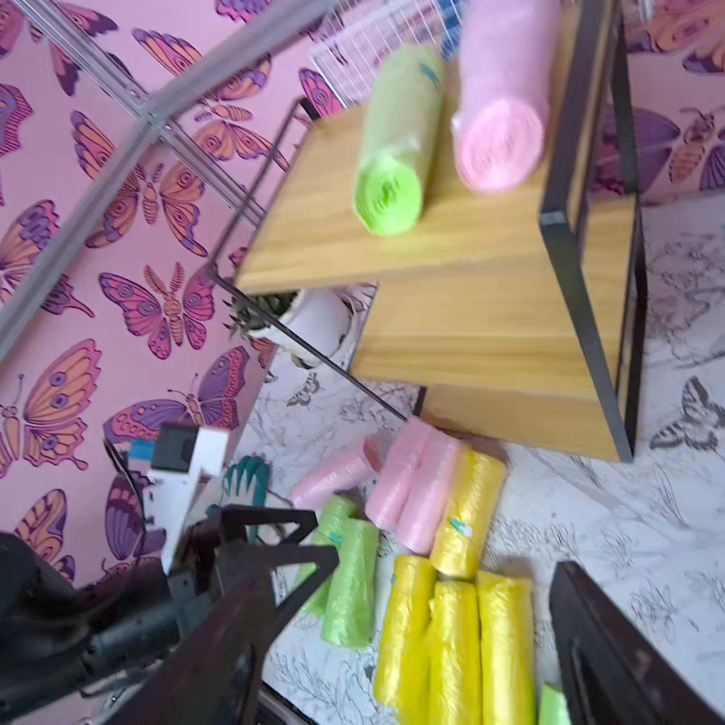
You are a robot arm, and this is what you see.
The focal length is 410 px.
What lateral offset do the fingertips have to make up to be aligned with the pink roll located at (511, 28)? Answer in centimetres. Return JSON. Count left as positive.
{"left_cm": -5.4}
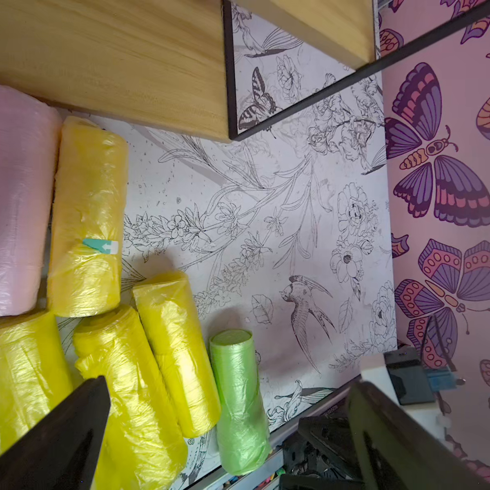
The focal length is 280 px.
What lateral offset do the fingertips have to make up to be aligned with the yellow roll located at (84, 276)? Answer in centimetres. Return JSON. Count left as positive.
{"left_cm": 10.8}
